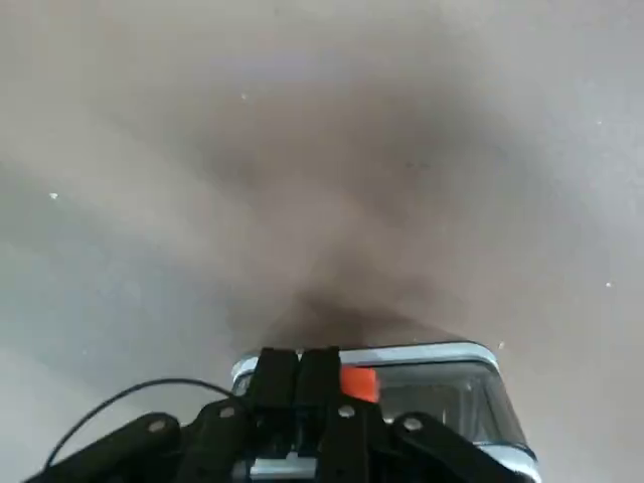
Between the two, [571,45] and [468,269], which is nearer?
[571,45]

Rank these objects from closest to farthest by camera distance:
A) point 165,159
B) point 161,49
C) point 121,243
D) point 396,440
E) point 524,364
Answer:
point 396,440, point 161,49, point 165,159, point 121,243, point 524,364

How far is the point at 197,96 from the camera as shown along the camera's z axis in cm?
12.8

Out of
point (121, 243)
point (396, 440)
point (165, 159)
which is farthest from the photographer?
point (121, 243)

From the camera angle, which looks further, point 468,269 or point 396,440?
point 468,269

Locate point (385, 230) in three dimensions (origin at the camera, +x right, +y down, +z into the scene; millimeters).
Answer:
(24, -6, 152)

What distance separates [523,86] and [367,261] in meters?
0.082

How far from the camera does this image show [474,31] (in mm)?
113

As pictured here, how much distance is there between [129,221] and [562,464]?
0.899 ft

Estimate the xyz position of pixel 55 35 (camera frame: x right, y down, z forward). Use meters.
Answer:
(-0.084, -0.066, 0.121)

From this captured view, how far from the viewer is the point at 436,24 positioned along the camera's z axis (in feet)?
0.369

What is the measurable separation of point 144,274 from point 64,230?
3.6 centimetres

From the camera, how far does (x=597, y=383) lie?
19.2cm

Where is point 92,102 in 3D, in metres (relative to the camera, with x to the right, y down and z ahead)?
(-0.079, -0.049, 0.131)

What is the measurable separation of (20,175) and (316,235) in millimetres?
116

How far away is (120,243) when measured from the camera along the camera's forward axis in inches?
6.42

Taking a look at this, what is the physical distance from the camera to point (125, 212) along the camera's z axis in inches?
6.09

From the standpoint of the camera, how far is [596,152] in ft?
0.425

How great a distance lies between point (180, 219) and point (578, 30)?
147mm

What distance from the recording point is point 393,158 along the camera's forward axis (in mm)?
136

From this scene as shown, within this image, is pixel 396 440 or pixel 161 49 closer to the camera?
pixel 396 440

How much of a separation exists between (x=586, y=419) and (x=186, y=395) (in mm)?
219

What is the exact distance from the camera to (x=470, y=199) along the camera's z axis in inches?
5.60
